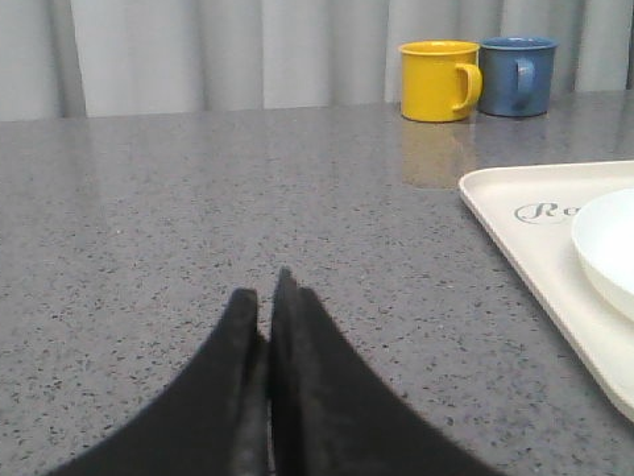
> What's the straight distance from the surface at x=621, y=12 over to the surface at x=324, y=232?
49.0 cm.
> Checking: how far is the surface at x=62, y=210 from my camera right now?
45.0 cm.
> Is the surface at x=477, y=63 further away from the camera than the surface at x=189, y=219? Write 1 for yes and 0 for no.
1
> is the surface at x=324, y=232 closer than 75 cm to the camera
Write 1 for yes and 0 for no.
1
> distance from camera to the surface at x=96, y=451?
6.4 cm.
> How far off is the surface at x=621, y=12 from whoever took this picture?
69.2 cm.
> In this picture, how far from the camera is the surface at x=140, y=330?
30.5 cm.
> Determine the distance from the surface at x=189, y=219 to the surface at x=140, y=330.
13.4 cm.
